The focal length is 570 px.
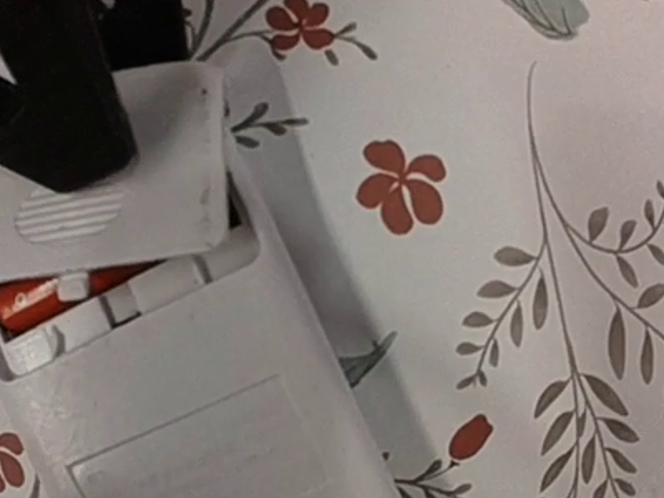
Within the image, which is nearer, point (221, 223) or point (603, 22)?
point (221, 223)

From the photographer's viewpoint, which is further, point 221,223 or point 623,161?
point 623,161

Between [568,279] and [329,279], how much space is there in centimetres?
4.5

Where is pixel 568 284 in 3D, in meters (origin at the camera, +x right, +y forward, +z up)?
(0.045, 0.101, -0.006)

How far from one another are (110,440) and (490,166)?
0.08 m

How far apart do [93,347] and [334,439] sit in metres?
0.04

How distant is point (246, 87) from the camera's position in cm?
10.0

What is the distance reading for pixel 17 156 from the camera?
0.227 feet

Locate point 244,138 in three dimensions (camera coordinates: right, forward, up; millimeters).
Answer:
(-15, 100, 20)

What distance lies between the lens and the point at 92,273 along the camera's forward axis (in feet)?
0.26

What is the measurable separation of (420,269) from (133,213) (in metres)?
0.05

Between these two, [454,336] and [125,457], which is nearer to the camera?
[125,457]

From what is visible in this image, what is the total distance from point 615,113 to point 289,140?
0.07 metres

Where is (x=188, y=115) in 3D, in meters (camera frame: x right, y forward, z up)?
(-0.021, 0.081, 0.020)

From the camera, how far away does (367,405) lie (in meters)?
0.10

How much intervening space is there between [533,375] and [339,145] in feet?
0.18

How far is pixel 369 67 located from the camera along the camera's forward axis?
10.1 centimetres

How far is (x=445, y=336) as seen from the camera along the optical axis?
100mm

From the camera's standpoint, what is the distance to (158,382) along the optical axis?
0.08 m

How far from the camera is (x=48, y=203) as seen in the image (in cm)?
7.9

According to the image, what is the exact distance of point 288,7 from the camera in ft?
0.33
